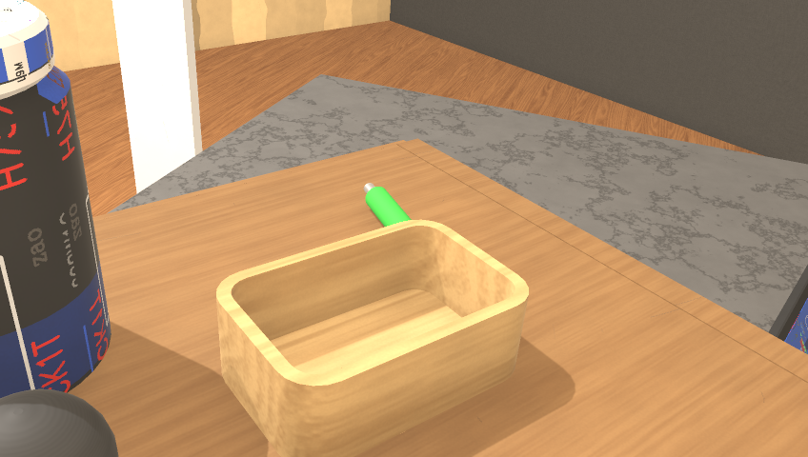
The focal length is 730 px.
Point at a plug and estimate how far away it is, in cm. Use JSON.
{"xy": [384, 206], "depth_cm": 33.7}
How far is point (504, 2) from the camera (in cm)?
354.1
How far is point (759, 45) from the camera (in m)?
2.713
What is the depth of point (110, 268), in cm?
29.7
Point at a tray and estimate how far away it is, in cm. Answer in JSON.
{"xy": [363, 319], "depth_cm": 27.5}
